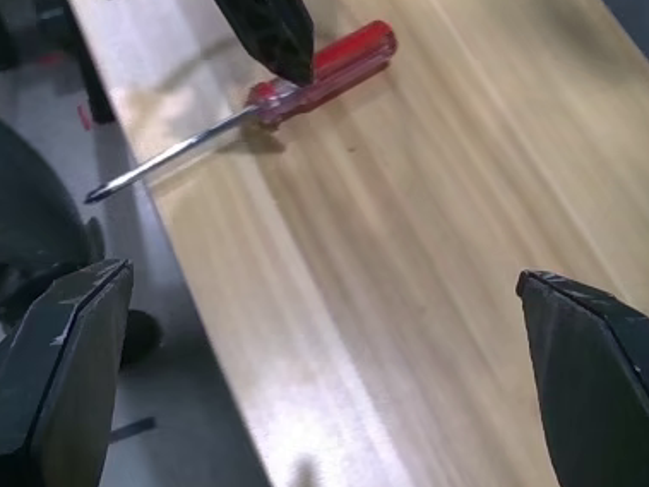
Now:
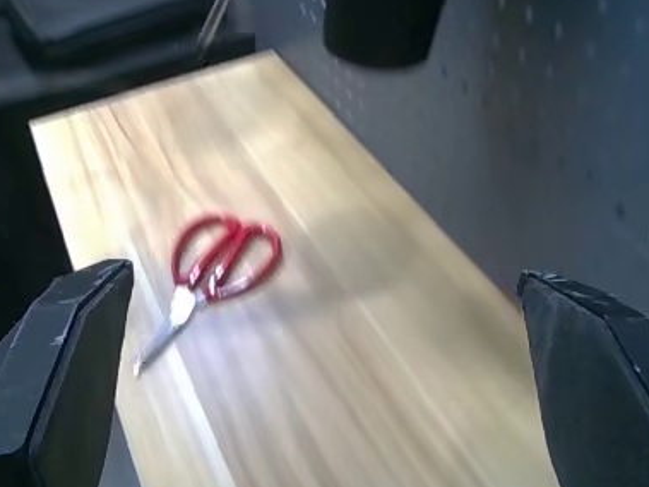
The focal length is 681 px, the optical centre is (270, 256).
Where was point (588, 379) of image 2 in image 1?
on the gripper
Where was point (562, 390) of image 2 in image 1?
on the gripper
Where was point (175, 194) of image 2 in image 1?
out of view
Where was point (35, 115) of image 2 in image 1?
out of view
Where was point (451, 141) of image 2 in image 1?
out of view
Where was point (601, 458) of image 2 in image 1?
on the gripper
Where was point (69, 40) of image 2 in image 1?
out of view
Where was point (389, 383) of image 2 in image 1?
[424, 34]
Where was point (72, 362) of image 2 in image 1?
on the gripper
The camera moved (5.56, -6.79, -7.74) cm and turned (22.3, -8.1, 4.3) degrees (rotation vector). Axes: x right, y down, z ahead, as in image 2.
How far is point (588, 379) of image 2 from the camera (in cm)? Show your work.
In image 1: it moves with the camera, so can't triangulate
Depth by eye ≈ 9.8 cm
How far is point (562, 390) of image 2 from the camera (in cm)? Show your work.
In image 1: it moves with the camera, so can't triangulate
Depth by eye ≈ 10.6 cm
